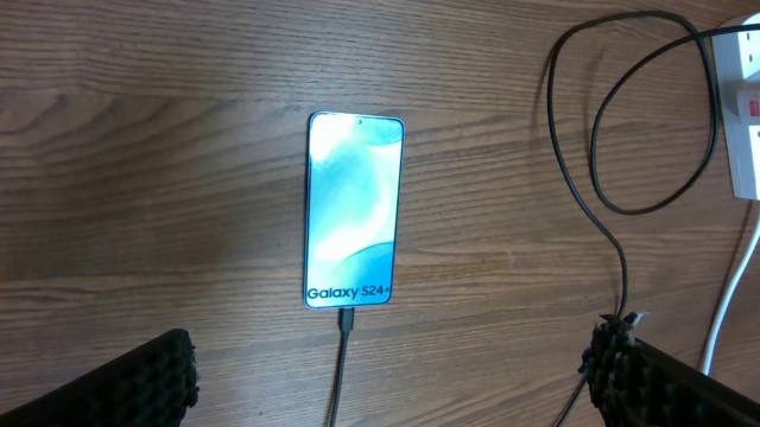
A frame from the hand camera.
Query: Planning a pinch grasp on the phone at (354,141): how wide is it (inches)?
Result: 2.9
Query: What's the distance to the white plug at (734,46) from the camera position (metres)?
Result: 0.386
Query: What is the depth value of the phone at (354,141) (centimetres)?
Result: 29.9
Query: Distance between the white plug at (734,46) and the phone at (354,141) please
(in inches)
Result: 15.8
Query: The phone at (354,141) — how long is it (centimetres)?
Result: 15.7
